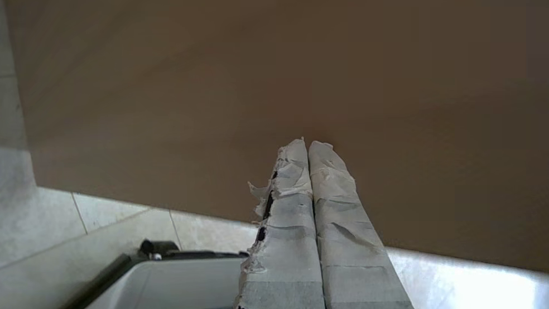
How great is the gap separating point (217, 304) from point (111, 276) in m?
0.20

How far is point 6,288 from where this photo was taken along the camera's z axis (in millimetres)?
660

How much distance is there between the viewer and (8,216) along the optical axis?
66.9 cm

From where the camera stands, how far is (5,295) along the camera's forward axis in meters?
0.66

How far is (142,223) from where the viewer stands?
826mm

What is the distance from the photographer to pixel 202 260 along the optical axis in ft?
2.11

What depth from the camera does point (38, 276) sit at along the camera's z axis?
69.3 centimetres

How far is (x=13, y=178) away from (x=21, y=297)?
0.23 metres

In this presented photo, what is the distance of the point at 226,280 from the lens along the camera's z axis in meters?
0.67

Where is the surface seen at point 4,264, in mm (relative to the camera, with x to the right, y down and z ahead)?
(-503, 206, 661)

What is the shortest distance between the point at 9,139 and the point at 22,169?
0.06 metres

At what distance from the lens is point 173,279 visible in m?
0.61

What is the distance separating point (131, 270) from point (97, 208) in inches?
10.34

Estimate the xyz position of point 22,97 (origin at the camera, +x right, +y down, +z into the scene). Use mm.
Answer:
(-467, -105, 678)

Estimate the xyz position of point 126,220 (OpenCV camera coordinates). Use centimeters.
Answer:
(-33.1, 14.9, 80.5)

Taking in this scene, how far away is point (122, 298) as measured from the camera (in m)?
0.56
